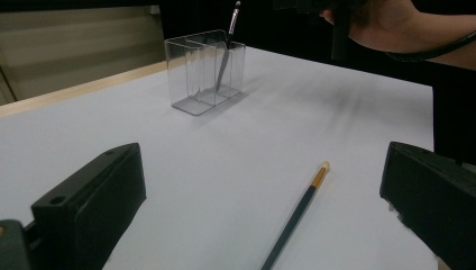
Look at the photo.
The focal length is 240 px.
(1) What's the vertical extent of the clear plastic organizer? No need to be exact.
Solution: 10 centimetres.
